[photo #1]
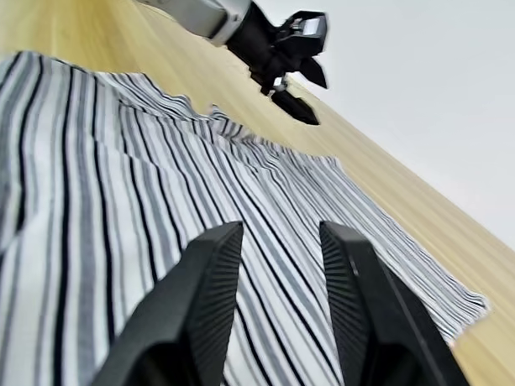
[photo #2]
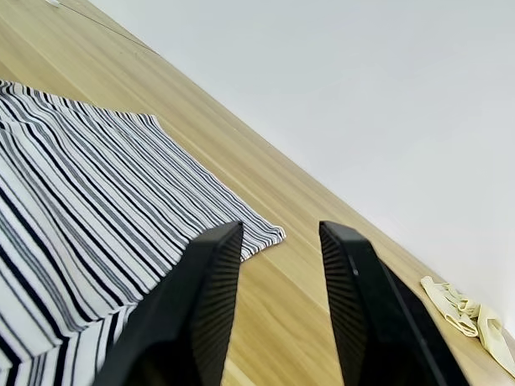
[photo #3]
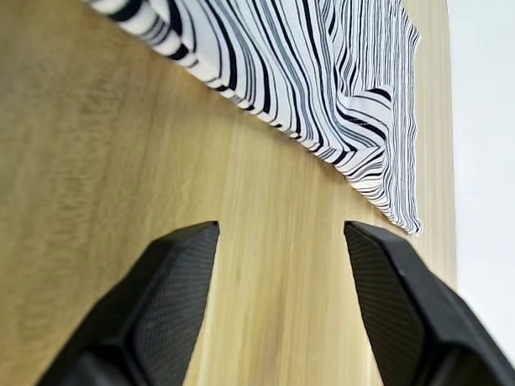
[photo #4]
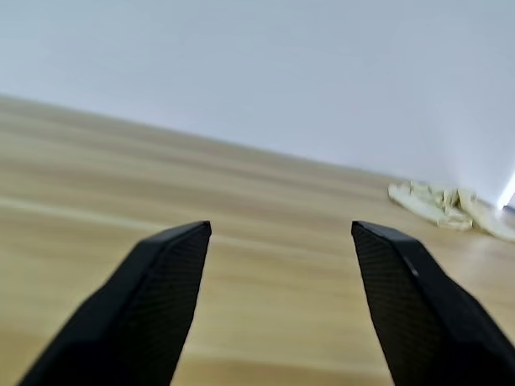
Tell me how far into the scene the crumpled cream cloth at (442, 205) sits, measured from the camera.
50.2cm

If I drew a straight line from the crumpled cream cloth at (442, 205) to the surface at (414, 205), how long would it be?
6.0cm

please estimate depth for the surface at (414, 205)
49.4cm

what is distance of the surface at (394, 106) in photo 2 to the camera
60.8cm

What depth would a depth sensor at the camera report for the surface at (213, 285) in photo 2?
6.2cm

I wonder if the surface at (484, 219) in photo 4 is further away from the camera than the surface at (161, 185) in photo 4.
yes

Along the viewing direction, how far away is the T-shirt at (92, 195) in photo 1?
17.9cm

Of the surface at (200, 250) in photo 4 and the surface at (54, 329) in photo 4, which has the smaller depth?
the surface at (200, 250) in photo 4

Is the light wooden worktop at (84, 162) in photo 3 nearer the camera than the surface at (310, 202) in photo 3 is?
yes

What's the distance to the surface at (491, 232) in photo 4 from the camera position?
47.7cm

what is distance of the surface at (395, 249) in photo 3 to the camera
6.8cm

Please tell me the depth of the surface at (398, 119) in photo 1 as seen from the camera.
64.3cm

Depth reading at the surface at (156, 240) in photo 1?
17.7cm

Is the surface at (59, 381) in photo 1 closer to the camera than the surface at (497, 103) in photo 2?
yes

